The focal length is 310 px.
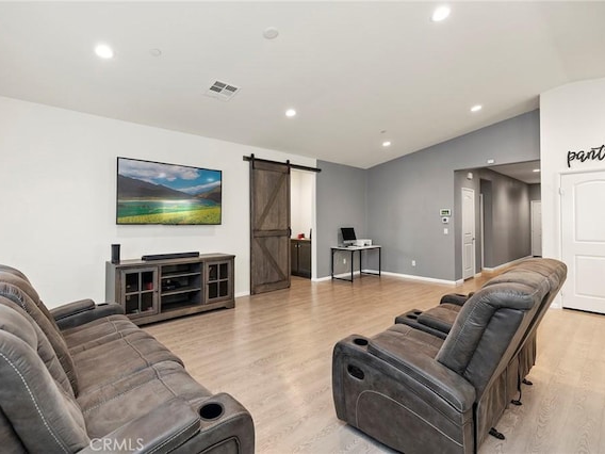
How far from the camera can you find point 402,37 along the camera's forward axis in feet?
10.7

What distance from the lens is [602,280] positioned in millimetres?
4592

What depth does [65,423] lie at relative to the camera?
92 centimetres

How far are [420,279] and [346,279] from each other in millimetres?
1652

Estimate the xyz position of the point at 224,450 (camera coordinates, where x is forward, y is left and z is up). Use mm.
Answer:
(1131, 291, -824)

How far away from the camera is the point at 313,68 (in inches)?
140

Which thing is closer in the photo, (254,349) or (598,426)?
(598,426)

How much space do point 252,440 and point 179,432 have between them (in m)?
0.34

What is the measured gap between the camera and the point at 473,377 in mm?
1590

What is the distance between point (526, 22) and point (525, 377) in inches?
139

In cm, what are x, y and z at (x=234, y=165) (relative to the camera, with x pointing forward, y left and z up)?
(539, 120, 108)

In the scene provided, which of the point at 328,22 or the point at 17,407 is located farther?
the point at 328,22

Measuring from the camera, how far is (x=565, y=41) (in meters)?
3.68

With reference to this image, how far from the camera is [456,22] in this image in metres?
3.17

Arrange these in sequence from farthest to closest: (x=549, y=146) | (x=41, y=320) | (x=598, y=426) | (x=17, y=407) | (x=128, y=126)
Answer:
(x=549, y=146) → (x=128, y=126) → (x=598, y=426) → (x=41, y=320) → (x=17, y=407)

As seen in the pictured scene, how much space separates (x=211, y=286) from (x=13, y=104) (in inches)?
124

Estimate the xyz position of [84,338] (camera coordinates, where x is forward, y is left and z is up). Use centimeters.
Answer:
(210, 152, -77)

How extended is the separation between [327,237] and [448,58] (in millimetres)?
4220

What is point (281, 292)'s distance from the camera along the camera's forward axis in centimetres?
581

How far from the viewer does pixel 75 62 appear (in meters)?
2.94

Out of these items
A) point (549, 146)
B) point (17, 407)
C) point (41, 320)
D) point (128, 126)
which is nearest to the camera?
point (17, 407)

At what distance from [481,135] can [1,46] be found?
7104 mm

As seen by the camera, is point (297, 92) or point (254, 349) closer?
point (254, 349)
